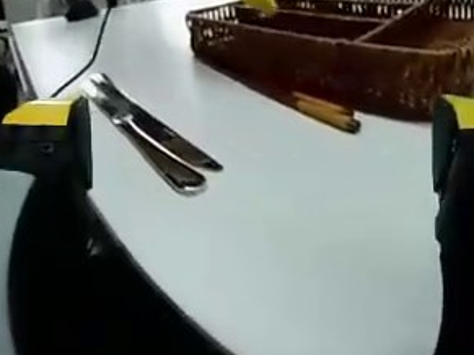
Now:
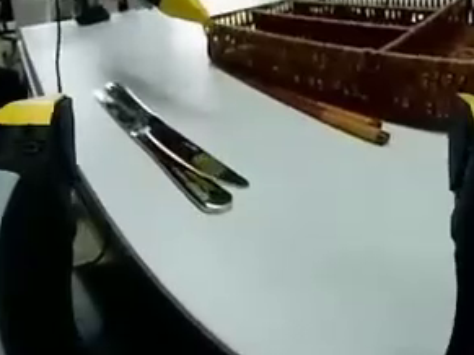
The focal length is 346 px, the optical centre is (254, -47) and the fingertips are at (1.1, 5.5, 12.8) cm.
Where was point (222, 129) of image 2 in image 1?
[202, 118]
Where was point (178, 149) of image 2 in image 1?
[158, 135]
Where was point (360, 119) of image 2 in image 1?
[333, 108]
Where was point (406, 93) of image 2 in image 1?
[379, 83]
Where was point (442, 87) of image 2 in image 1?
[413, 77]
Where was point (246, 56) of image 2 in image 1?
[227, 48]
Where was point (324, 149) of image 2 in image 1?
[300, 137]
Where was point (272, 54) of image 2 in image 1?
[251, 46]
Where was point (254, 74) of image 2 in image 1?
[233, 65]
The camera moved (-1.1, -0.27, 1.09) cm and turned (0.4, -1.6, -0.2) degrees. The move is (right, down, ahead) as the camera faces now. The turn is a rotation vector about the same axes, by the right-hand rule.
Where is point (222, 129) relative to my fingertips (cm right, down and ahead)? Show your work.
Same point in image 1: (202, 118)
Lens distortion: too large to triangulate
Depth by eye: about 24.6 cm
Right of the camera: about -2.5 cm
Down from the camera: about 13.9 cm
Offset = (right, down, depth) - fingertips = (-2.5, 13.9, 24.6) - (1.1, 5.5, 12.8) = (-3.6, 8.4, 11.8) cm
Between the fingers? no
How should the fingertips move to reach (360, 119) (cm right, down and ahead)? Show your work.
Same point in image 1: (333, 108)
Lens distortion: too large to triangulate
Depth by eye: about 22.1 cm
Right of the camera: about 7.7 cm
Down from the camera: about 12.0 cm
Offset = (right, down, depth) - fingertips = (7.7, 12.0, 22.1) - (1.1, 5.5, 12.8) = (6.6, 6.5, 9.3) cm
Between the fingers? no
